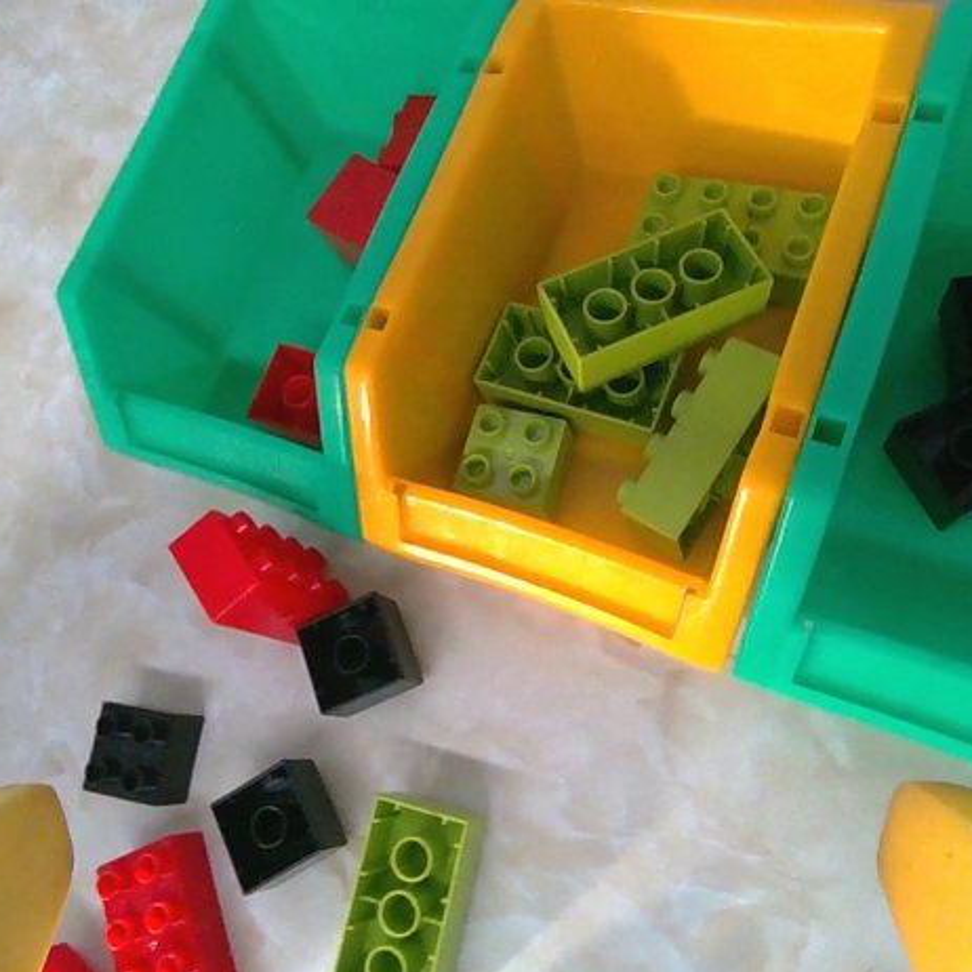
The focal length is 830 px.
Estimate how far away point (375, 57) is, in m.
0.306
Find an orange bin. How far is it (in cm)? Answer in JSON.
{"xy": [535, 556], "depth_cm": 24.5}
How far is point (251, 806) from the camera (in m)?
0.271
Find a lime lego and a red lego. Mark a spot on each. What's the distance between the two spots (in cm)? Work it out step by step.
Lime lego: pixel (405, 903), depth ≈ 25.5 cm
Red lego: pixel (257, 575), depth ≈ 24.6 cm
Difference across the image ≈ 11.1 cm
Depth difference = 25.5 − 24.6 = 0.9 cm
Total distance = √(difference across the image² + depth difference²) = √(11.1² + 0.9²) = 11.1 cm
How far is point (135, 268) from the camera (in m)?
0.296
